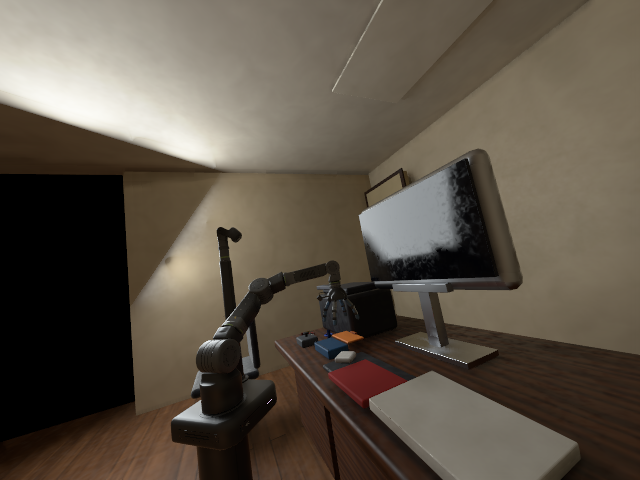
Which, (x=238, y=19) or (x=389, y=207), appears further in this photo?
(x=238, y=19)

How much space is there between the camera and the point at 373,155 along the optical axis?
3794 mm

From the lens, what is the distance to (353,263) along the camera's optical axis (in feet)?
13.283

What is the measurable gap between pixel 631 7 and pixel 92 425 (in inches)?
238.27

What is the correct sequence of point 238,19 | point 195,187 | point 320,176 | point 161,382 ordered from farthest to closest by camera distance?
point 320,176 > point 195,187 > point 161,382 > point 238,19

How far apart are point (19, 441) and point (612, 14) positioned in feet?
21.783

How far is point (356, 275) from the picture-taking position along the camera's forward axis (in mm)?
4027

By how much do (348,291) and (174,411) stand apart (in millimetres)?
2591

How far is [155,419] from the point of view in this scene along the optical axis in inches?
97.76

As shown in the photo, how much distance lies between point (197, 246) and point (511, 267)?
10.942 feet

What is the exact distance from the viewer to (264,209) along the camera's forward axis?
3.631 meters

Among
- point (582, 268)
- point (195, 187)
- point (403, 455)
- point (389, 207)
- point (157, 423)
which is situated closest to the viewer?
point (403, 455)

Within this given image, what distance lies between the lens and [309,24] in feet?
5.348

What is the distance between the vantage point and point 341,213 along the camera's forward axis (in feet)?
13.600

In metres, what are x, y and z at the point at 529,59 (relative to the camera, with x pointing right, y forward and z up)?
(1.942, 2.152, 1.673)

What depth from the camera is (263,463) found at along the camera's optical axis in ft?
5.385

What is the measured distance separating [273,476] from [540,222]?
9.902 feet

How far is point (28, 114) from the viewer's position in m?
1.973

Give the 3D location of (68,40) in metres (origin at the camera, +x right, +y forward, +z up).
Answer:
(-1.609, 1.485, 1.276)

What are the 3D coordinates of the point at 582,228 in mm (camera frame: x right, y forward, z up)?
(2202, 1947, 96)

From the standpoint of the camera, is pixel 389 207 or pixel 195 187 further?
pixel 195 187

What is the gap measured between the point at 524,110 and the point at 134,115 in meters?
3.693

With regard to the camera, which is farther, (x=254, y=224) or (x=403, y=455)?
(x=254, y=224)
